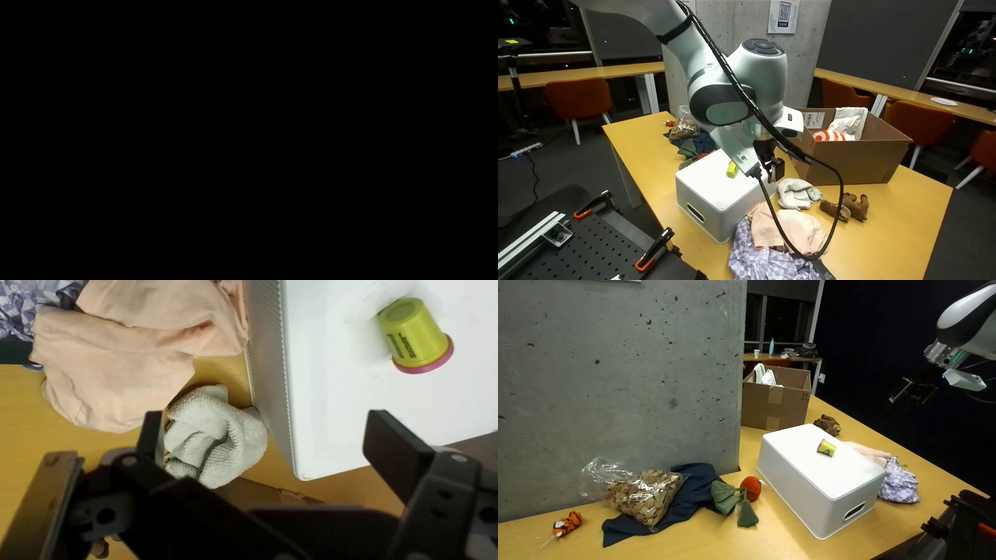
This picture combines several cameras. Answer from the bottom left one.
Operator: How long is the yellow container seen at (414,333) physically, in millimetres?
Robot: Probably 68 millimetres.
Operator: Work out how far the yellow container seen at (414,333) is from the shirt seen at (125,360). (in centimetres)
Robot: They're about 28.6 centimetres apart.
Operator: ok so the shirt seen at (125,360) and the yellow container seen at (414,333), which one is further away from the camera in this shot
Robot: The shirt is the more distant one.
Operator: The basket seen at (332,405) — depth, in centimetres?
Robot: Roughly 38.9 centimetres.
